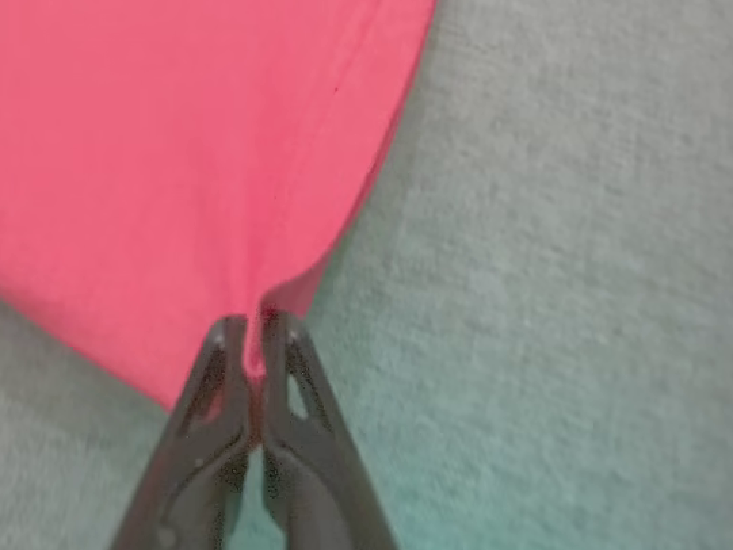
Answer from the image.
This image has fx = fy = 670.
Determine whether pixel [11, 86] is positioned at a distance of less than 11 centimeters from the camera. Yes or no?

no

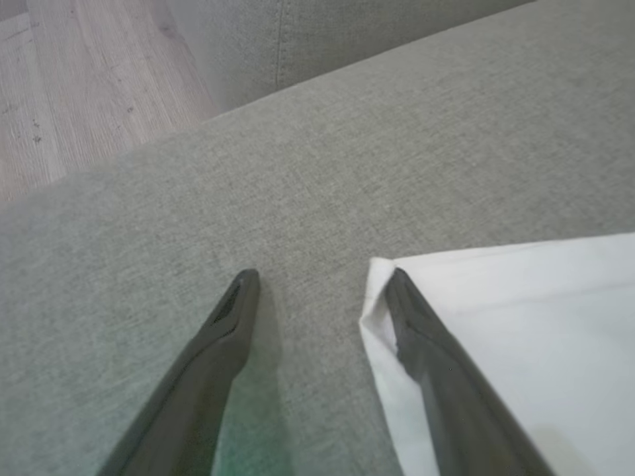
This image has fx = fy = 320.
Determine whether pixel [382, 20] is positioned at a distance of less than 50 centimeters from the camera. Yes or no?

yes

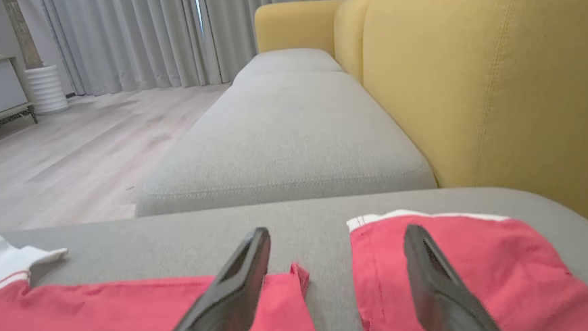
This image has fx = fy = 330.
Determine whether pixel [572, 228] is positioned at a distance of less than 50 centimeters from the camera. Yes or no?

yes

